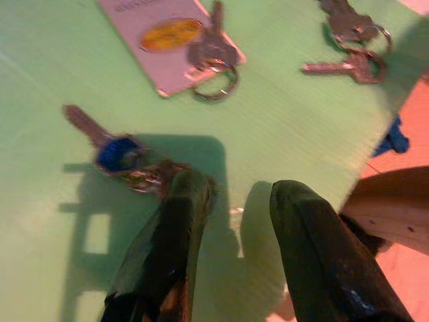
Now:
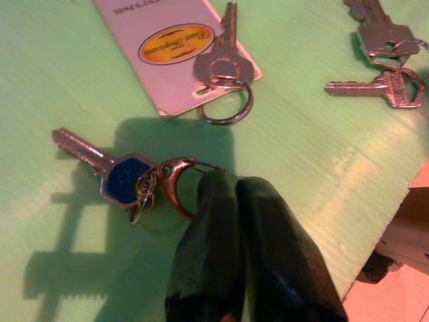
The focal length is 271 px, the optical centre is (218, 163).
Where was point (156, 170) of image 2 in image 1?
moved
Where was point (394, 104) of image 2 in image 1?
[359, 81]
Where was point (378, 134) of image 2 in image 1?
[346, 106]
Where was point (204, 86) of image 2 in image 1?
[196, 69]
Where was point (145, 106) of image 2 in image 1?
[145, 88]
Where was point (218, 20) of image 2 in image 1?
[207, 15]
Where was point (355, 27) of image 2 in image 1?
[325, 17]
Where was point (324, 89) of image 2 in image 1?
[299, 69]
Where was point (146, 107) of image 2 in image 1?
[146, 88]
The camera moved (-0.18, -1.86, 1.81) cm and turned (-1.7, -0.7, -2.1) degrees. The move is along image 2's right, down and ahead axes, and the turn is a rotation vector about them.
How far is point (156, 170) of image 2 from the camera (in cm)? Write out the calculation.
In image 1: it moved, so can't triangulate
Estimated depth ~ 10.3 cm
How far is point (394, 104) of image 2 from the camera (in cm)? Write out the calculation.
In image 1: (359, 81)
Lens distortion: small
Corrected for the turn = (359, 81) rotated by (1.7, 0.7, 2.1) degrees = (368, 77)
Shift in y = 77 - 104 = -27 px
Pixels from centre = 77 - 163 = -86 px
Depth = (focal length * move down - pixels from centre * move ahead) / shift = (271 * (-1.86) - (-86) * 1.81) / (-27) = (-504.06 - (-155.66)) / (-27) = -348.4 / (-27) = 12.9 cm
